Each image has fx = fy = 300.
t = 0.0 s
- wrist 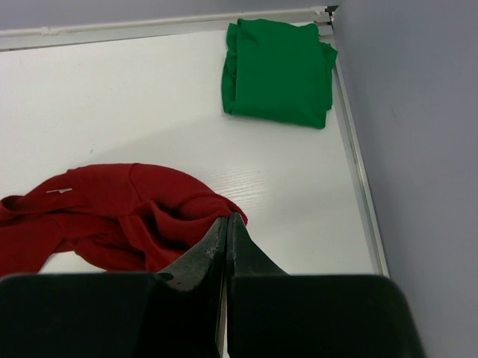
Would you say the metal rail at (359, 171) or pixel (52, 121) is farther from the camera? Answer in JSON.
{"value": "metal rail at (359, 171)"}
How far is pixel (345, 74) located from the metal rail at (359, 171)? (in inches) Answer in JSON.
{"value_in": 8.0}
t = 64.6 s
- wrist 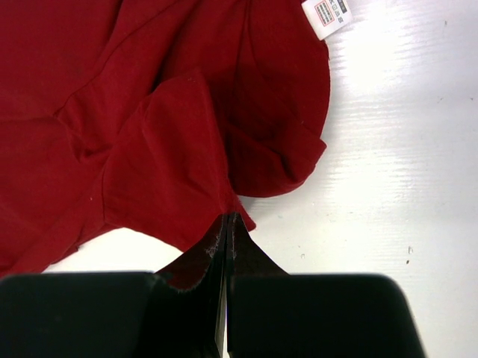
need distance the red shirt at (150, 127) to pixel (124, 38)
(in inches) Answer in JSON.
{"value_in": 3.2}
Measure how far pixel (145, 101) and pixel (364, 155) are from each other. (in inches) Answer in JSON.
{"value_in": 6.9}
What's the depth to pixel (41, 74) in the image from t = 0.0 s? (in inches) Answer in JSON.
{"value_in": 19.3}
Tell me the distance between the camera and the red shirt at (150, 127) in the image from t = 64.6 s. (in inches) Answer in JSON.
{"value_in": 8.2}
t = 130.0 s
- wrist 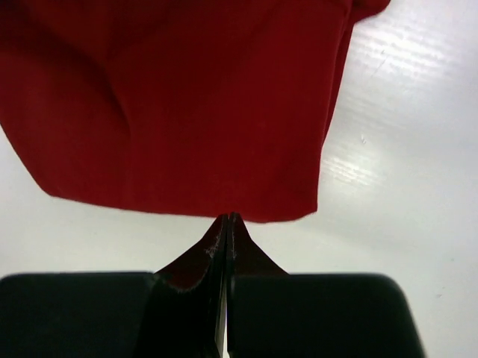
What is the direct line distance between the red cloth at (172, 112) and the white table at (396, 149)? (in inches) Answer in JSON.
{"value_in": 6.3}
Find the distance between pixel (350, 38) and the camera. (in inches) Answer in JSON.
{"value_in": 7.1}
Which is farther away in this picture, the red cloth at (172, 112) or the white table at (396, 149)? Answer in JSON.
{"value": "white table"}
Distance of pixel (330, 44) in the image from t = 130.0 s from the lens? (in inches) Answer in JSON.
{"value_in": 6.1}
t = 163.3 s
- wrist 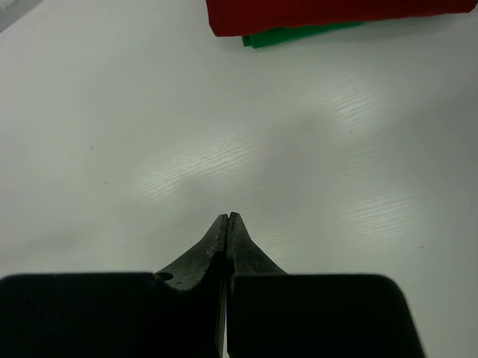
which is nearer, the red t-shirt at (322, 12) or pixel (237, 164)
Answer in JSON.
{"value": "red t-shirt at (322, 12)"}
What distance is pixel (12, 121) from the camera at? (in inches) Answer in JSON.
{"value_in": 16.4}
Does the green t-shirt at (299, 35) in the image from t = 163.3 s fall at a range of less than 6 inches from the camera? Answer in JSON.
{"value": false}
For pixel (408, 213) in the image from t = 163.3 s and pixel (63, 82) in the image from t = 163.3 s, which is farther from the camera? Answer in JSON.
{"value": "pixel (63, 82) in the image from t = 163.3 s"}
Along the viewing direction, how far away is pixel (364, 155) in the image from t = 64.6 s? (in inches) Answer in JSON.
{"value_in": 9.1}
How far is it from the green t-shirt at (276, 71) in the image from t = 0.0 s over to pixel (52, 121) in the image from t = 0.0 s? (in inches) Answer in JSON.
{"value_in": 15.2}
